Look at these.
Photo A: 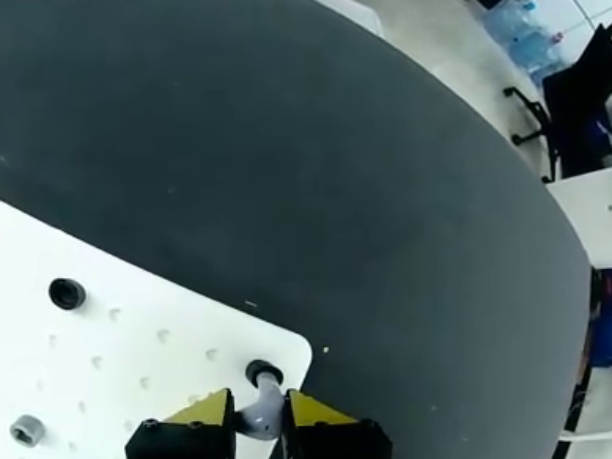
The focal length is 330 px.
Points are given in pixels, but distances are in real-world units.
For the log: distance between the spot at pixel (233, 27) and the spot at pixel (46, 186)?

126 millimeters

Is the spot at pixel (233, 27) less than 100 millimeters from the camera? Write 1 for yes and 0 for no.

0

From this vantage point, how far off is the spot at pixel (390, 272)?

167 millimeters

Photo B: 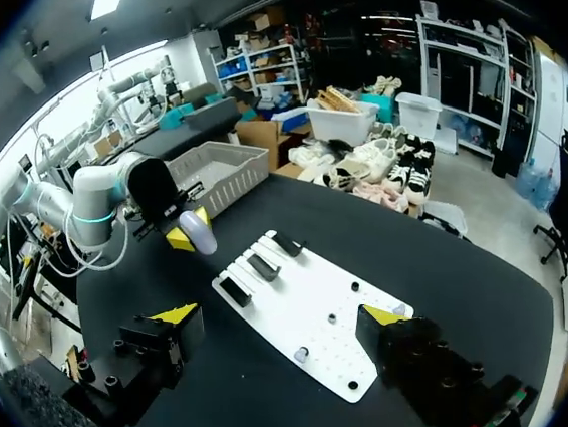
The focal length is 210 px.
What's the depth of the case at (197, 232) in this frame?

214 millimeters

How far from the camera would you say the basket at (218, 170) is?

704 millimeters

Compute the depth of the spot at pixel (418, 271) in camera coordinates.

294 millimeters

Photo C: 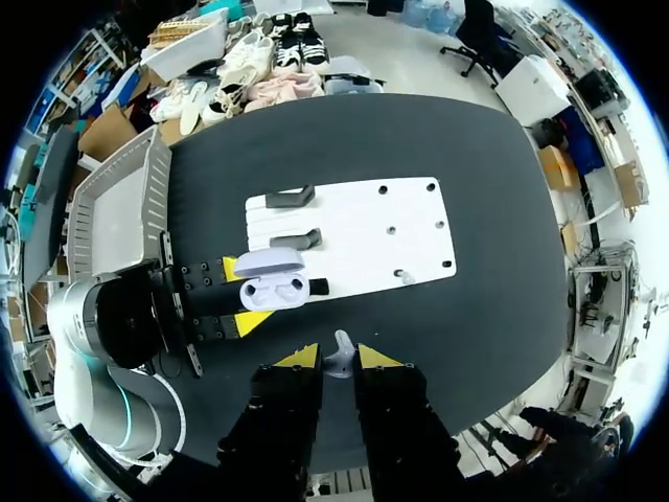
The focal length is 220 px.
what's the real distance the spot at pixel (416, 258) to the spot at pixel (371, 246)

69 millimeters

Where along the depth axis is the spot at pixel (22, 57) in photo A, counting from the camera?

107 millimeters

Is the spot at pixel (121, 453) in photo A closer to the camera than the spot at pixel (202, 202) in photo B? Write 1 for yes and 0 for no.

1

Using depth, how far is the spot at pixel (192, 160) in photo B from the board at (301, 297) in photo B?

647 millimeters

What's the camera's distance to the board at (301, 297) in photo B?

297 millimeters

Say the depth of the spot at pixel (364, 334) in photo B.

87 millimeters

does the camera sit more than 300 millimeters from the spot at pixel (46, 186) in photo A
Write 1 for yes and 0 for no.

0

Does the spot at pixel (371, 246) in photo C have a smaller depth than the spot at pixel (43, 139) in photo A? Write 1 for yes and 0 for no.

0

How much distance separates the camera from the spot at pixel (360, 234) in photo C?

302 millimeters

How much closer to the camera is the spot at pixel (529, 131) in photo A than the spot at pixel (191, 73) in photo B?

2043 millimeters

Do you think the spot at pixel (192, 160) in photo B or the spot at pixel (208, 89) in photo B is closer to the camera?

the spot at pixel (192, 160) in photo B

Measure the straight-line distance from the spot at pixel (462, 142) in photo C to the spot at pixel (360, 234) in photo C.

287 millimeters

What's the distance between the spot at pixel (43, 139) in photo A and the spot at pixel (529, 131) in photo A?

2475 millimeters

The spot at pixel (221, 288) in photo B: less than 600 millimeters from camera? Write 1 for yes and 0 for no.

1

